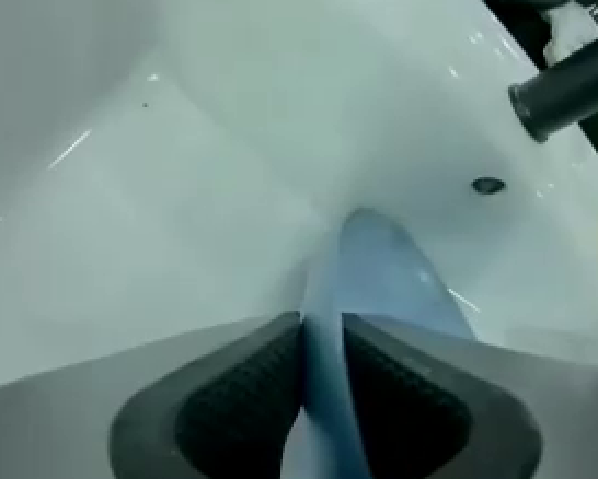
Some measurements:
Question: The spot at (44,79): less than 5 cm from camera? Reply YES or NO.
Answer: NO

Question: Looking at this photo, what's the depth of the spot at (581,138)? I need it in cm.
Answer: 22.9

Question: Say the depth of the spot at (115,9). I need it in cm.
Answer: 12.3

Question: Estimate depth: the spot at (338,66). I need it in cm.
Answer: 15.3

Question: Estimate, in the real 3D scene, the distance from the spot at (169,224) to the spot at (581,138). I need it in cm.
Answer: 33.5

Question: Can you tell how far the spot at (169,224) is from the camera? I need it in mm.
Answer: 180

